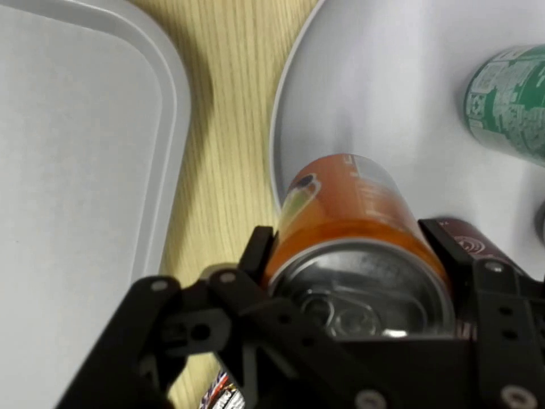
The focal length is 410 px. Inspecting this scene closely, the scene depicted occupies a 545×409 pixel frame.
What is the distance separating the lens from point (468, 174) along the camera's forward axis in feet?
0.842

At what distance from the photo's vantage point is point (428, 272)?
12.4 cm

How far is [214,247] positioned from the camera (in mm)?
276

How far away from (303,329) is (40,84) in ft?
0.755

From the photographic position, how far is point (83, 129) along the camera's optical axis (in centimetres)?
24.9

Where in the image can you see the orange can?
(346,193)

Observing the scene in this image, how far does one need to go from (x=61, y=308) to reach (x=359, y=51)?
10.17 inches

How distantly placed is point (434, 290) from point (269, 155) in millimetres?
136

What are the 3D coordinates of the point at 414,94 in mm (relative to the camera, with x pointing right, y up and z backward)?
(82, 64, -242)

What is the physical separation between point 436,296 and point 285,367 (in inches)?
2.49

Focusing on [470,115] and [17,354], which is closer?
[470,115]

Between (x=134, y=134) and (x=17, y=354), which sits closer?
(x=134, y=134)

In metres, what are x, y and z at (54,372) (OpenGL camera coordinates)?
(-0.161, -0.124, -0.305)

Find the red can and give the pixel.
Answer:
(474, 238)

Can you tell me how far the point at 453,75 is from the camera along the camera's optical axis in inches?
9.38

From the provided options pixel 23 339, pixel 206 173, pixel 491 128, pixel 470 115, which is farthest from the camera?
pixel 23 339

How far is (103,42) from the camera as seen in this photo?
0.233 metres

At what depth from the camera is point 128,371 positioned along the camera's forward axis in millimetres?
84

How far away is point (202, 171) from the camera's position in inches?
10.24
